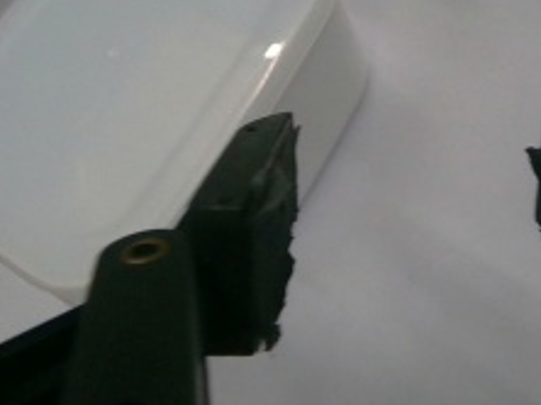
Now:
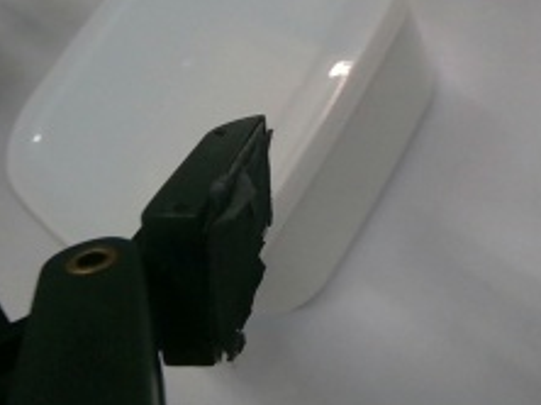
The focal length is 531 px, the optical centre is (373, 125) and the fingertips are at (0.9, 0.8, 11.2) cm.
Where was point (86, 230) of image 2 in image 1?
[10, 228]
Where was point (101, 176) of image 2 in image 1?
[21, 169]
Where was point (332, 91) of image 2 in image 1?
[256, 84]
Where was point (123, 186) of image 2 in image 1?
[49, 181]
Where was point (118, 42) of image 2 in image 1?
[42, 29]
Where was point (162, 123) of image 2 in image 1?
[86, 114]
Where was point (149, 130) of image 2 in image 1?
[74, 121]
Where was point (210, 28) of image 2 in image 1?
[139, 17]
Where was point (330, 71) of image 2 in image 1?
[255, 64]
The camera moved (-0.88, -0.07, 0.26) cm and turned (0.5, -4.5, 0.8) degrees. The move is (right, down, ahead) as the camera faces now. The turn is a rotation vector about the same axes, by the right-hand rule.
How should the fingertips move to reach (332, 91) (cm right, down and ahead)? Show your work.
Same point in image 1: (256, 84)
Lens distortion: small
With the camera's turn undone = (256, 84) rotated by (-0.5, 4.5, -0.8) degrees = (299, 91)
Parallax in x = 299 - 332 = -33 px
Pixels from centre = 299 - 373 = -74 px
Depth = (focal length * move right - pixels from centre * move ahead) / parallax = (531 * (-0.88) - (-74) * 0.26) / (-33) = (-467.28 - (-19.24)) / (-33) = -448.04 / (-33) = 13.6 cm
Right of the camera = (x - centre x) * depth / focal length = (332 - 373) * 13.6 / 531 = -1.1 cm
Down from the camera = (y - centre y) * depth / focal length = (91 - 125) * 13.6 / 531 = -0.9 cm
Offset = (right, down, depth) - fingertips = (-1.1, -0.9, 13.6) - (0.9, 0.8, 11.2) = (-2.0, -1.7, 2.4) cm
Is that point where the fingertips would close? no
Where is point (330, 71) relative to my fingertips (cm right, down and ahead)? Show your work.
Same point in image 1: (255, 64)
Lens distortion: small
With the camera's turn undone = (255, 64) rotated by (-0.5, 4.5, -0.8) degrees = (297, 71)
Parallax in x = 297 - 330 = -33 px
Pixels from centre = 297 - 373 = -76 px
Depth = (focal length * move right - pixels from centre * move ahead) / parallax = (531 * (-0.88) - (-76) * 0.26) / (-33) = (-467.28 - (-19.76)) / (-33) = -447.52 / (-33) = 13.6 cm
Right of the camera = (x - centre x) * depth / focal length = (330 - 373) * 13.6 / 531 = -1.1 cm
Down from the camera = (y - centre y) * depth / focal length = (71 - 125) * 13.6 / 531 = -1.4 cm
Offset = (right, down, depth) - fingertips = (-1.1, -1.4, 13.6) - (0.9, 0.8, 11.2) = (-2.0, -2.2, 2.4) cm
Is that point where the fingertips would close? no
